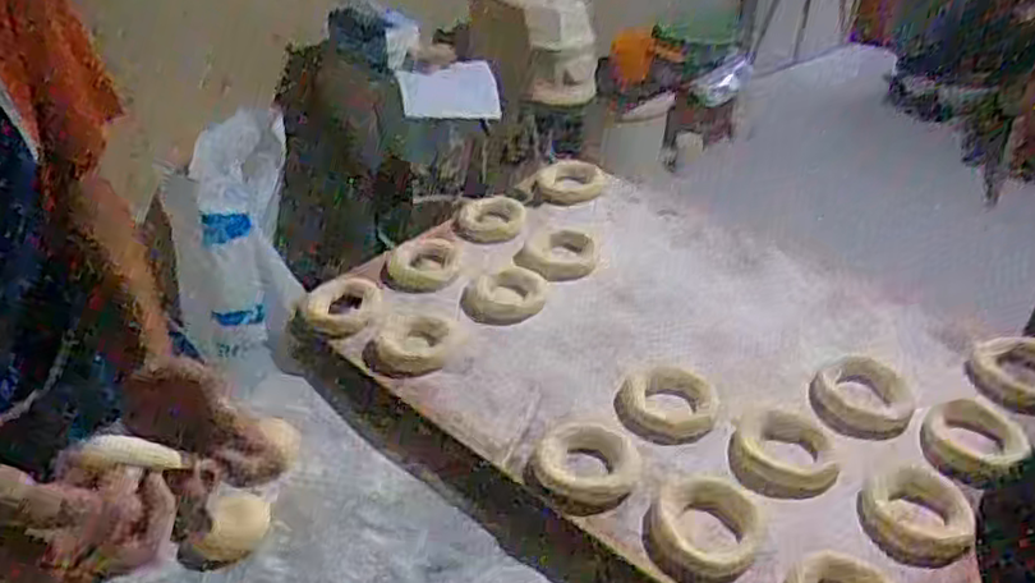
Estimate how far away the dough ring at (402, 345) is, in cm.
74.6
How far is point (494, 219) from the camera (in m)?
0.898
